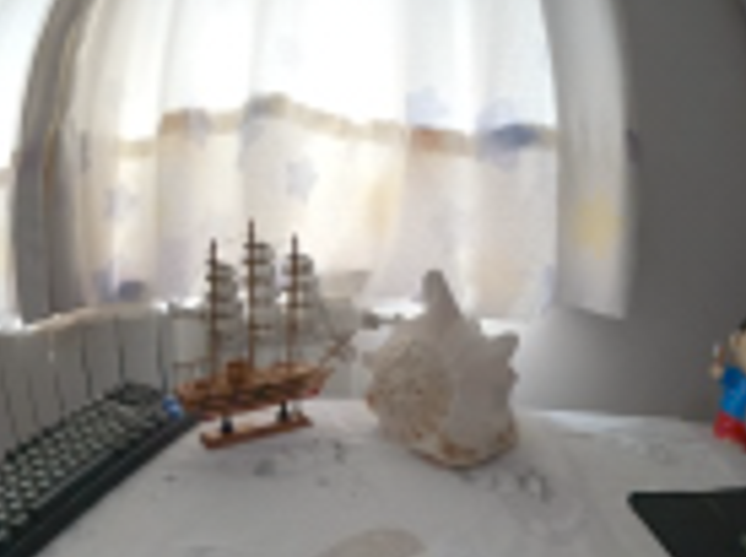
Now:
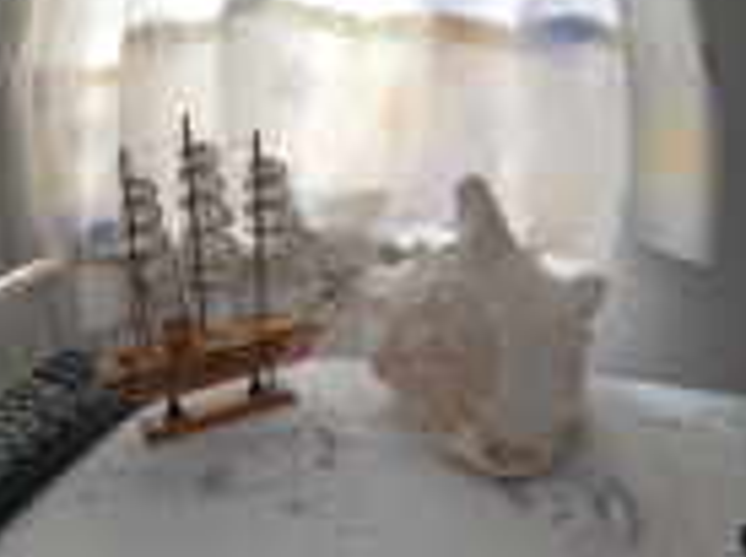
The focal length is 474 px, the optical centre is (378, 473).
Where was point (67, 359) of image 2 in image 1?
[130, 389]
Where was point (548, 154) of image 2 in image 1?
[492, 241]
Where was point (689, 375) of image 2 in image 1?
[616, 410]
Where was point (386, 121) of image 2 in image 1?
[369, 213]
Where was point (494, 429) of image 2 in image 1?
[449, 435]
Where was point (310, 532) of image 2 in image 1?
[335, 495]
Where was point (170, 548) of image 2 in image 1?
[242, 504]
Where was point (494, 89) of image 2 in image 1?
[453, 189]
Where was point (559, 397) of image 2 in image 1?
[491, 413]
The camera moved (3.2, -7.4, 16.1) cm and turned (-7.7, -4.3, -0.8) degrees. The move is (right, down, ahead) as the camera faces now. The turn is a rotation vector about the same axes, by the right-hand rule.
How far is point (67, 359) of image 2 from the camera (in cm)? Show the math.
In image 1: (130, 389)
Lens distortion: too large to triangulate
Estimated depth: about 38.6 cm
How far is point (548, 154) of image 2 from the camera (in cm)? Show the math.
In image 1: (492, 241)
Lens distortion: too large to triangulate
Estimated depth: about 42.1 cm
